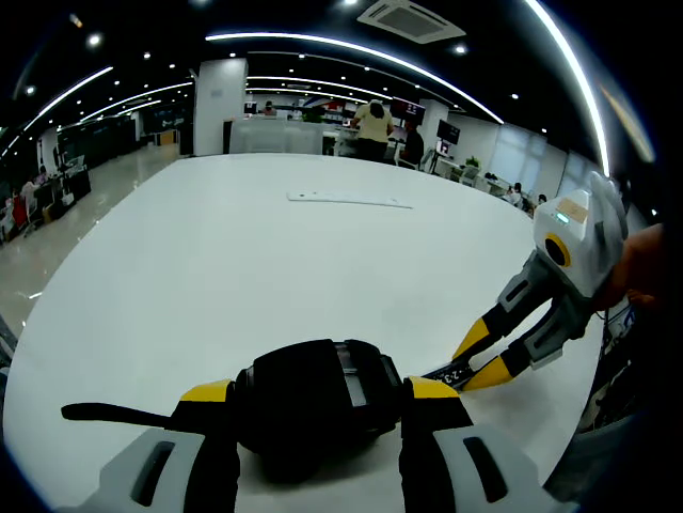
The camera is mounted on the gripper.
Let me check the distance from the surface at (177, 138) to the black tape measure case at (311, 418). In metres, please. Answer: 5.976 metres.
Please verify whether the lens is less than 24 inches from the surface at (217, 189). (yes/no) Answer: Yes.
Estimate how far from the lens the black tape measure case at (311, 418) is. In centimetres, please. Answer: 6.9 centimetres.
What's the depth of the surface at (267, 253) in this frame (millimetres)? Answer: 274 millimetres.
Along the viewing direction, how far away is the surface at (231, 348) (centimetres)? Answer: 16.7 centimetres.
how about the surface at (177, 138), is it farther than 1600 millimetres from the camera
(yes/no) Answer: Yes.
